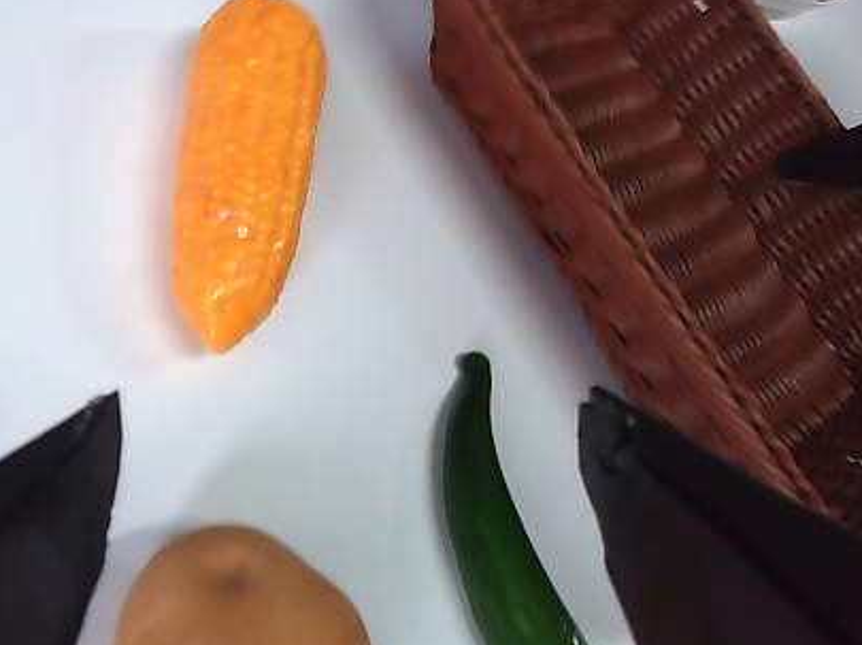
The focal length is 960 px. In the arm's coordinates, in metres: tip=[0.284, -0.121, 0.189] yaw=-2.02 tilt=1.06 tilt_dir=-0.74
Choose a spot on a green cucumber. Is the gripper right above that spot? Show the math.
Green cucumber: at (518, 590)
Going straight down, the gripper lands at: (112, 631)
Gap right in the picture ≈ 0.126 m
Gap up in the picture ≈ 0.029 m
Picture right, in the arm's axes = (cos(yaw), sin(yaw)) = (cos(-2.02), sin(-2.02)) = (-0.434, -0.901)
Picture up, in the arm's axes = (-sin(yaw), cos(yaw)) = (0.901, -0.434)
Move = gap right · picture right + gap up · picture up = 0.126 · (-0.434, -0.901) + 0.029 · (0.901, -0.434) = (-0.029, -0.126) m
New position = tip + move = (0.284, -0.121) + (-0.029, -0.126) = (0.255, -0.247) m
Length of the move = √((-0.029)² + (-0.126)²) = 0.129 m
Lined up (within 0.02 m)? 0.129 ≥ 0.02, so no
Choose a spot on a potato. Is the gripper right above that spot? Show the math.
Potato: at (247, 643)
Going straight down, the gripper lands at: (112, 631)
Gap right in the picture ≈ 0.024 m
Gap up in the picture ≈ -0.005 m
Picture right, in the arm's axes = (cos(yaw), sin(yaw)) = (cos(-2.02), sin(-2.02)) = (-0.434, -0.901)
Picture up, in the arm's axes = (-sin(yaw), cos(yaw)) = (0.901, -0.434)
Move = gap right · picture right + gap up · picture up = 0.024 · (-0.434, -0.901) + (-0.005) · (0.901, -0.434) = (-0.015, -0.019) m
New position = tip + move = (0.284, -0.121) + (-0.015, -0.019) = (0.269, -0.140) m
Length of the move = √((-0.015)² + (-0.019)²) = 0.024 m
Lined up (within 0.02 m)? 0.024 ≥ 0.02, so no
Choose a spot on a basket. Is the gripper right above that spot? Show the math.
Basket: at (656, 207)
Going straight down, the gripper lands at: (112, 631)
Gap right in the picture ≈ 0.224 m
Gap up in the picture ≈ 0.208 m
Picture right, in the arm's axes = (cos(yaw), sin(yaw)) = (cos(-2.02), sin(-2.02)) = (-0.434, -0.901)
Picture up, in the arm's axes = (-sin(yaw), cos(yaw)) = (0.901, -0.434)
Move = gap right · picture right + gap up · picture up = 0.224 · (-0.434, -0.901) + 0.208 · (0.901, -0.434) = (0.090, -0.292) m
New position = tip + move = (0.284, -0.121) + (0.090, -0.292) = (0.374, -0.413) m
Length of the move = √(0.090² + (-0.292)²) = 0.306 m
Lined up (within 0.02 m)? 0.306 ≥ 0.02, so no
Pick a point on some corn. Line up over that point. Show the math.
Corn: at (247, 164)
Going straight down, the gripper lands at: (112, 631)
Gap right in the picture ≈ 0.021 m
Gap up in the picture ≈ 0.140 m
Picture right, in the arm's axes = (cos(yaw), sin(yaw)) = (cos(-2.02), sin(-2.02)) = (-0.434, -0.901)
Picture up, in the arm's axes = (-sin(yaw), cos(yaw)) = (0.901, -0.434)
Move = gap right · picture right + gap up · picture up = 0.021 · (-0.434, -0.901) + 0.140 · (0.901, -0.434) = (0.117, -0.080) m
New position = tip + move = (0.284, -0.121) + (0.117, -0.080) = (0.401, -0.201) m
Length of the move = √(0.117² + (-0.080)²) = 0.142 m
Already lined up (within 0.02 m)? 0.142 ≥ 0.02, so no
